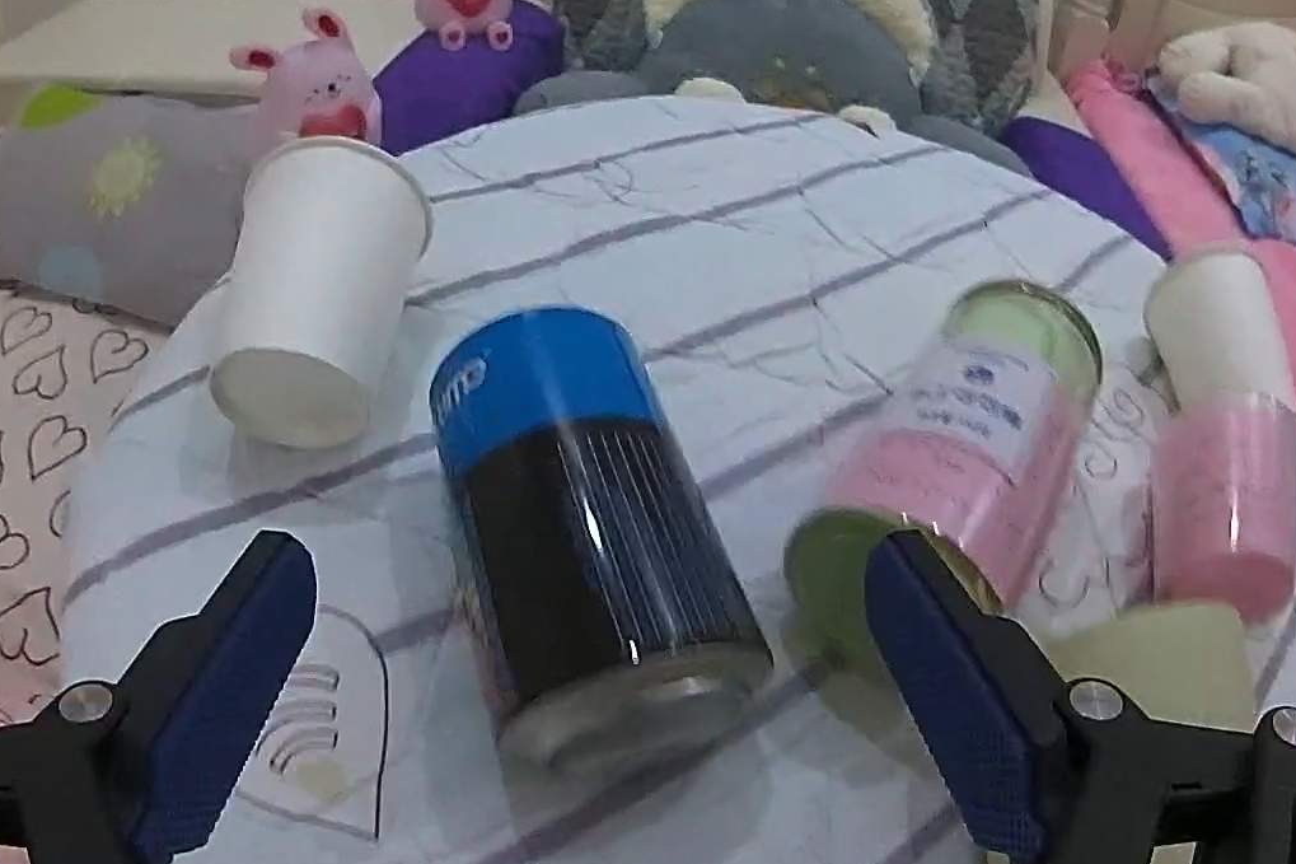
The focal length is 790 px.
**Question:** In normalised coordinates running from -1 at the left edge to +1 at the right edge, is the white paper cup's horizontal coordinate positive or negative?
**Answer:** negative

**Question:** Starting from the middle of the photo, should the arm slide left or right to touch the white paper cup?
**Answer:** left

